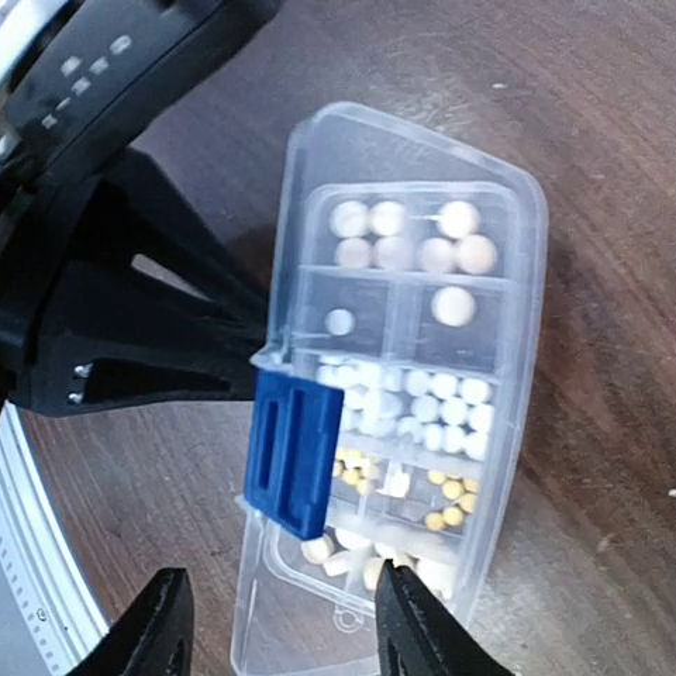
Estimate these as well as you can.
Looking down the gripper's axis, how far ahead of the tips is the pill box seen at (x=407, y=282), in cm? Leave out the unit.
5.1
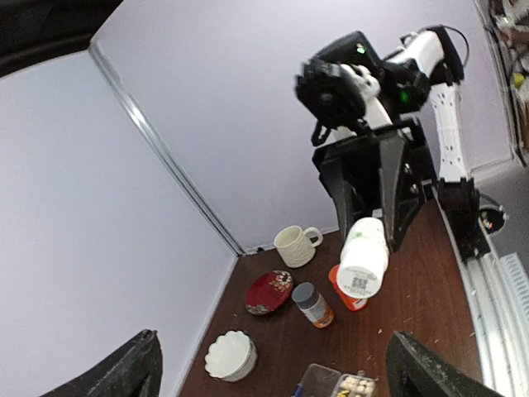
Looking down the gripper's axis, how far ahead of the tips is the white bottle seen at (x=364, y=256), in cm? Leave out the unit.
5.6
